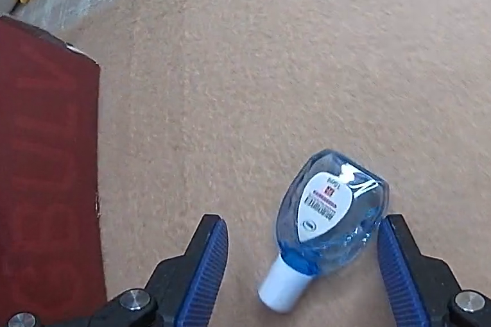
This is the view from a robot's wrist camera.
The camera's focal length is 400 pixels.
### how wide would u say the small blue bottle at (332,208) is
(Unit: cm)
3 cm

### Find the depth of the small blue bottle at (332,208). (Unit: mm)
118 mm

